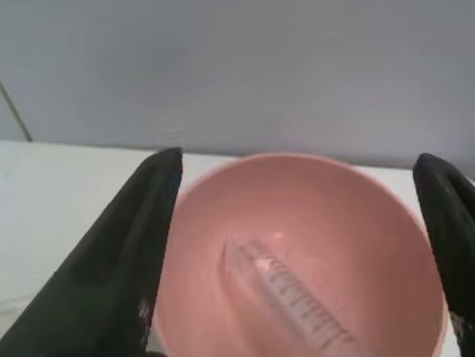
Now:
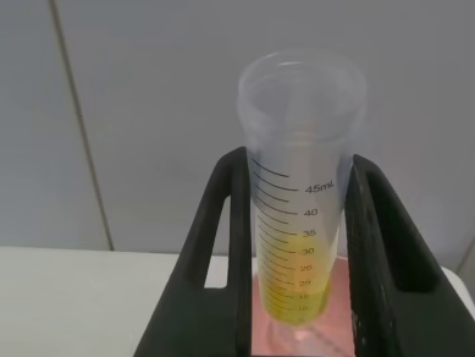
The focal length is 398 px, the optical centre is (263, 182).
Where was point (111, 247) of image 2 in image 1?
[29, 138]
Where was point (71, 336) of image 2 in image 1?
out of view
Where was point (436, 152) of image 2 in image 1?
out of view
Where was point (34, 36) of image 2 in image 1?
out of view
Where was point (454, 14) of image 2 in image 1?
out of view
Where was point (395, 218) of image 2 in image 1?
on the gripper
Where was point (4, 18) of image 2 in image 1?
out of view
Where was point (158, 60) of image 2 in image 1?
out of view
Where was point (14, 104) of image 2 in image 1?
out of view
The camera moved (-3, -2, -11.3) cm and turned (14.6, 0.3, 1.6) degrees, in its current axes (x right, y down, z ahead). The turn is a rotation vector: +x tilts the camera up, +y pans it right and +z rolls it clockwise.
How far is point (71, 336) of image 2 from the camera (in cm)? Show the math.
Match in image 1: out of view, so can't triangulate
Depth by eye: about 35.5 cm
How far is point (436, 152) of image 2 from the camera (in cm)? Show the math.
Match in image 1: out of view, so can't triangulate
Depth by eye: about 36.5 cm
